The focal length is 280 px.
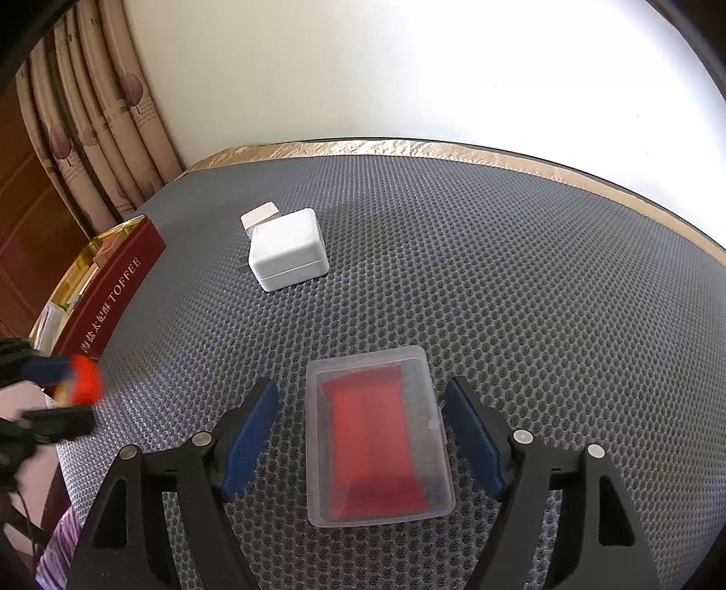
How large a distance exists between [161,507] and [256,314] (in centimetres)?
15.0

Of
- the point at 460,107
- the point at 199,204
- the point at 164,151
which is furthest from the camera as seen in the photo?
the point at 164,151

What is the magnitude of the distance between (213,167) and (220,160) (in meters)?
0.02

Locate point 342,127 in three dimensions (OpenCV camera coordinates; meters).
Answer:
(-0.034, -0.302, 0.406)

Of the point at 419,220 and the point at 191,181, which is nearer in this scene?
the point at 419,220

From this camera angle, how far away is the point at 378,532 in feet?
0.31

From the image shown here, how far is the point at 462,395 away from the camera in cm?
10.3

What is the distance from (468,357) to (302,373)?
9.4cm

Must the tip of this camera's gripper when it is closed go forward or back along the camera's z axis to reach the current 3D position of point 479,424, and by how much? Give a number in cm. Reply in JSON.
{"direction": "back", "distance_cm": 4.6}

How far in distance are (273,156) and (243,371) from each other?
1.381ft

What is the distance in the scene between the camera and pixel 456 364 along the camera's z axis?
0.14 meters

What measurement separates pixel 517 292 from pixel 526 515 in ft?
0.50

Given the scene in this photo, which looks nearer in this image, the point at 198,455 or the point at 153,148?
the point at 198,455

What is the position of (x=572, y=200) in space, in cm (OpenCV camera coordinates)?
(22.6, -11.4, 22.5)

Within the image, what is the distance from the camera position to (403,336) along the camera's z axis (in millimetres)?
161

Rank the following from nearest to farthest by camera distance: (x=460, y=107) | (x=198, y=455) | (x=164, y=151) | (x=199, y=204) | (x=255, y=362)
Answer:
(x=198, y=455), (x=255, y=362), (x=460, y=107), (x=199, y=204), (x=164, y=151)

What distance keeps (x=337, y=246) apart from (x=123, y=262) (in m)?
0.26

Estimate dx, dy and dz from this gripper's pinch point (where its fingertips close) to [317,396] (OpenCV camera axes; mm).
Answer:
(-23, 7, 3)

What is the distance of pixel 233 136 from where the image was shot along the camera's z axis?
0.50 m

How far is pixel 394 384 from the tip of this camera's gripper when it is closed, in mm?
14

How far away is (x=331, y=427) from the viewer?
0.397 ft

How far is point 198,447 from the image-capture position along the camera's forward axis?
0.07 m

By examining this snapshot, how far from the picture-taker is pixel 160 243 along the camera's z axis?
0.961 feet

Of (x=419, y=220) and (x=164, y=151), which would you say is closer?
(x=419, y=220)

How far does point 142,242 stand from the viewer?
0.866 feet

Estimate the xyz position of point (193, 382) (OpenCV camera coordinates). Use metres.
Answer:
(-0.116, 0.052, 0.162)

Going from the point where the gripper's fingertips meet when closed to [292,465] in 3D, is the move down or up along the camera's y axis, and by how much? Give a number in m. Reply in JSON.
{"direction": "down", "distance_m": 0.043}
